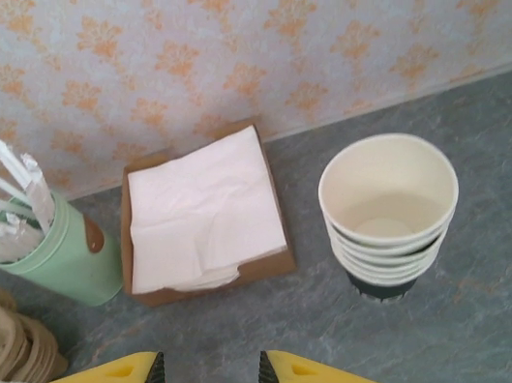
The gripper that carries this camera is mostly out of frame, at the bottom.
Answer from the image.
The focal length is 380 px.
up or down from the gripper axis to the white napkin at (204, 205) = down
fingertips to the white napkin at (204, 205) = 41cm
